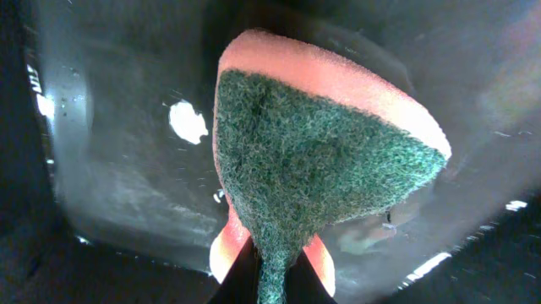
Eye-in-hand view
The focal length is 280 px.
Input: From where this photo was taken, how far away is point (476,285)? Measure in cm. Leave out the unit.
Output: 11.3
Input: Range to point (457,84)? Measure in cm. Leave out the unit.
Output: 7.6
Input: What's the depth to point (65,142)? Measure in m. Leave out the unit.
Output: 0.103
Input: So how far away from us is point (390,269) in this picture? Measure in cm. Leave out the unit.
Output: 13.3
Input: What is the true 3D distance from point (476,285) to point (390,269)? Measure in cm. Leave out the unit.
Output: 3.4
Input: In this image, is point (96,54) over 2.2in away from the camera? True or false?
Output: True.
